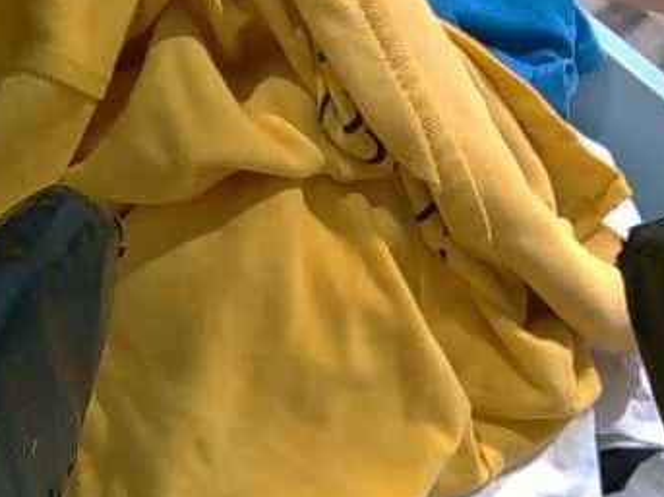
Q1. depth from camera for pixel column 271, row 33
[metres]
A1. I'd say 0.216 meters.

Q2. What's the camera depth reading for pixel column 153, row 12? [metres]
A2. Close to 0.209 meters.

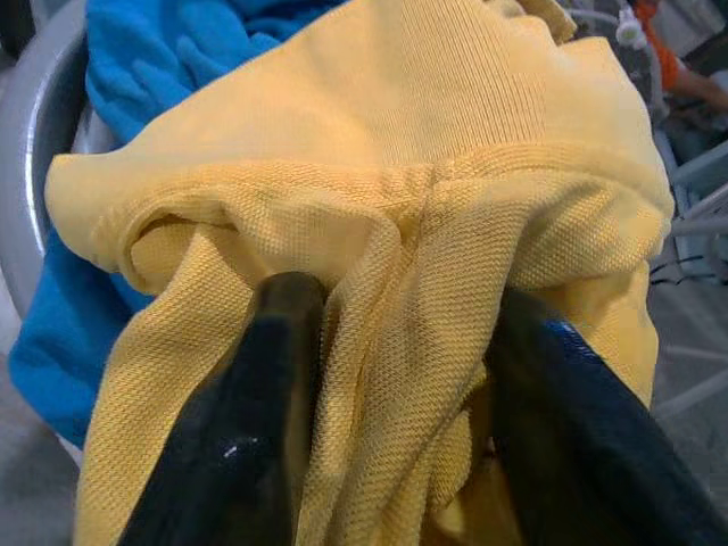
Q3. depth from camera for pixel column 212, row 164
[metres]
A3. I'd say 0.099 meters.

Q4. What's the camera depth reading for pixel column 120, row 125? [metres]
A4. Close to 0.154 meters.

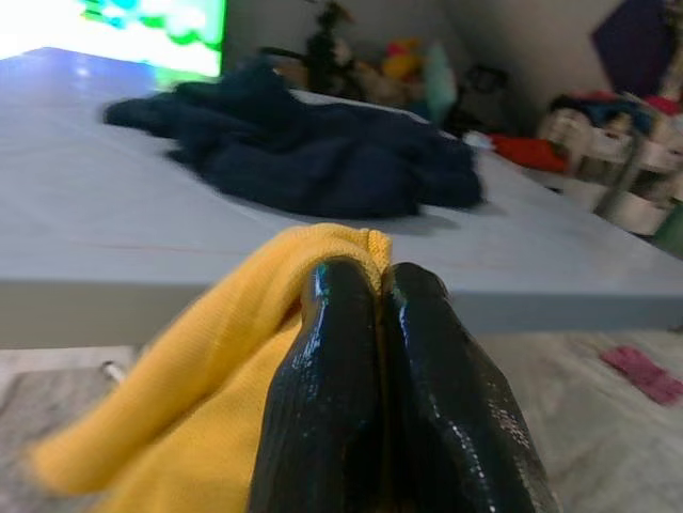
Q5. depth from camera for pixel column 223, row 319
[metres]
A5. I'd say 0.101 meters.

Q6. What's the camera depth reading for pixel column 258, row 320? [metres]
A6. Close to 0.102 meters.

